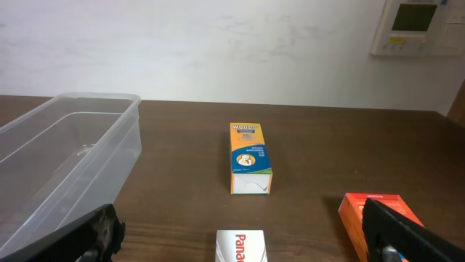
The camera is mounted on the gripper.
how far is the box at pixel <251, 166> away from the gripper tips
Answer:
Around 24.2 cm
Is the container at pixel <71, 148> still farther away than 15 cm along the line the tool tip is pointing? Answer yes or no.
Answer:
Yes
In the photo, does the container appear to the left of the hand? Answer yes or no.
Answer:
Yes
